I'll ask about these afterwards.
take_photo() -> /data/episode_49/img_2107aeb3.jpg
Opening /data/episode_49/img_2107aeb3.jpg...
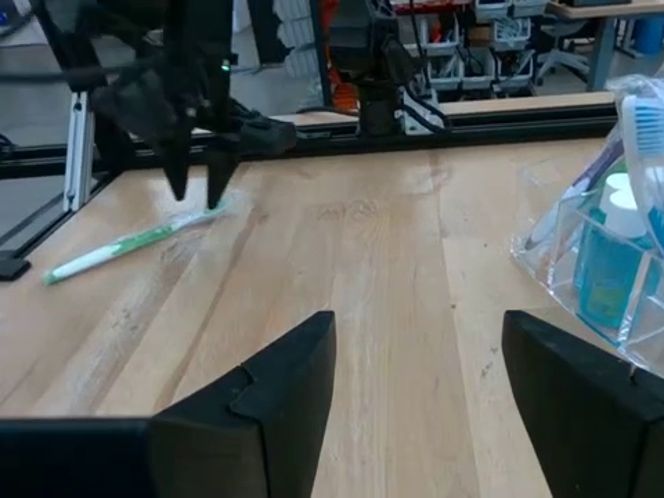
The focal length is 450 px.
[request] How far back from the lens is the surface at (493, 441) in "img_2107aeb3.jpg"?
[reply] roughly 24 cm
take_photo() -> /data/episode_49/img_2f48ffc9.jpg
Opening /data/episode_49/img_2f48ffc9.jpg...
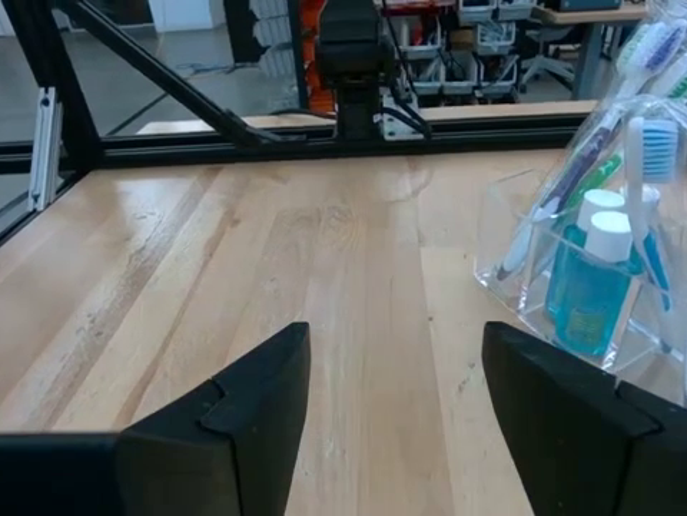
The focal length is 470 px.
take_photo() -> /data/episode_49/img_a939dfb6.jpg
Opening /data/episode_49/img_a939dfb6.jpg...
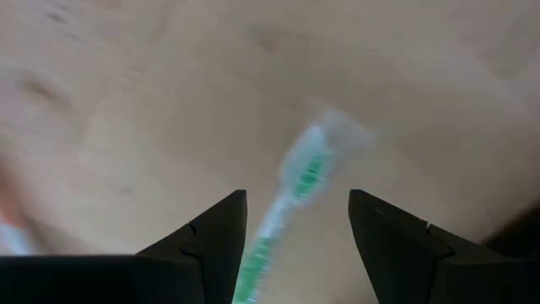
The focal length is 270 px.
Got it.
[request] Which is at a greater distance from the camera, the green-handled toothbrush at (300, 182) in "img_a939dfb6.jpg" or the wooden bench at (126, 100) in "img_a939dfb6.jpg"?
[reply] the green-handled toothbrush
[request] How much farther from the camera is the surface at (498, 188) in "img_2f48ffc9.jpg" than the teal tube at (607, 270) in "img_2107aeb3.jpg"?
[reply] 22 cm
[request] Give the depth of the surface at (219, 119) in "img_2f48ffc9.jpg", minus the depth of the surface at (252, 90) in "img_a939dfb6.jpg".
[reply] 46 cm
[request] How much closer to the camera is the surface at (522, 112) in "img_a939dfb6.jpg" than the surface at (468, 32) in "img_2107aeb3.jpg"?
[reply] 184 cm
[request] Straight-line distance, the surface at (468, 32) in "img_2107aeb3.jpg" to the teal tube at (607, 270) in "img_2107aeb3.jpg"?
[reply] roughly 202 cm
